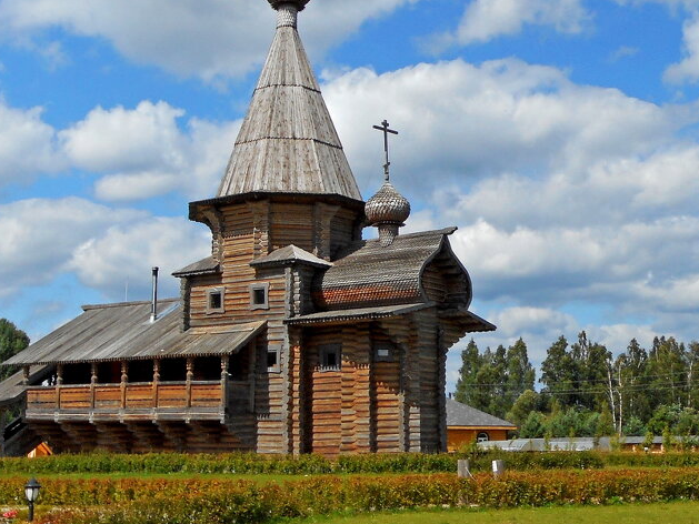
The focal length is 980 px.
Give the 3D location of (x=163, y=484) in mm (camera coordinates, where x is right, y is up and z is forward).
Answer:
(-3324, -3999, 17359)

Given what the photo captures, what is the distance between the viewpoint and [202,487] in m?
16.5

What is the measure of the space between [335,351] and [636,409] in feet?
157

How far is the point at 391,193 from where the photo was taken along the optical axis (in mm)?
31753

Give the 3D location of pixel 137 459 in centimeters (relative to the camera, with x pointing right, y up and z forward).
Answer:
(-636, -592, 2897)

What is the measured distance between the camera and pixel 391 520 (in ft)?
57.3

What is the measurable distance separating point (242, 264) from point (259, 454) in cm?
655

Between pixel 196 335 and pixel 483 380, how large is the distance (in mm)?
50455

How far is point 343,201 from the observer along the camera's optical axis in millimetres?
31972

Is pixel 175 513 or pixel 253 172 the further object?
pixel 253 172

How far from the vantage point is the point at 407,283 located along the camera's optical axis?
27535 mm

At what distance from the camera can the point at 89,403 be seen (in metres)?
33.3

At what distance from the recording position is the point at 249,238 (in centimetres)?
3157

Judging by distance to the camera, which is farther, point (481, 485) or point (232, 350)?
point (232, 350)

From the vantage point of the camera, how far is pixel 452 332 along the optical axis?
101 ft

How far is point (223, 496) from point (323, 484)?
293 centimetres

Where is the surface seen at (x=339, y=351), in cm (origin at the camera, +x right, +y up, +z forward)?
(-31, -265, 2908)

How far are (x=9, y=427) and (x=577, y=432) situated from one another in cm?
3484

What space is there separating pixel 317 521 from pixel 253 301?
1391 centimetres

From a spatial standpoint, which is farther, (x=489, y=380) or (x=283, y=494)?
(x=489, y=380)

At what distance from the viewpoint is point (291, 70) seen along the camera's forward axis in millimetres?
34017

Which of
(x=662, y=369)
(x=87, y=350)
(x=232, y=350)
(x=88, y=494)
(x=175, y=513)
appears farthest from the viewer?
(x=662, y=369)

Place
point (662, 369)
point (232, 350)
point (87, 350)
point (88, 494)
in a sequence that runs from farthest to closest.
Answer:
1. point (662, 369)
2. point (87, 350)
3. point (232, 350)
4. point (88, 494)
